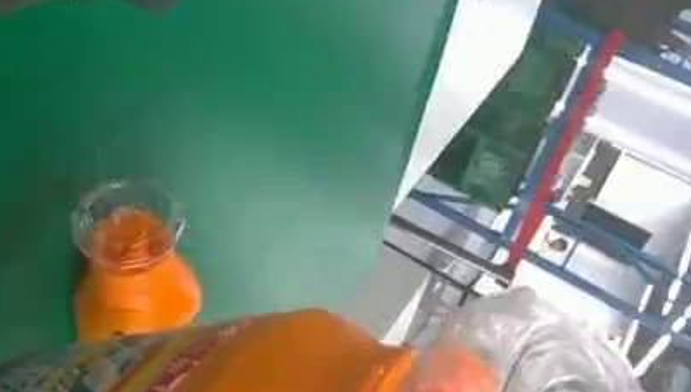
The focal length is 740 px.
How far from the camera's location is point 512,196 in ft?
9.365

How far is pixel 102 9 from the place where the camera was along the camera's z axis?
13.59 inches

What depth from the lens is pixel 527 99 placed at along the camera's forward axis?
2.620m

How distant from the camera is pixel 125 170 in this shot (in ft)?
1.386
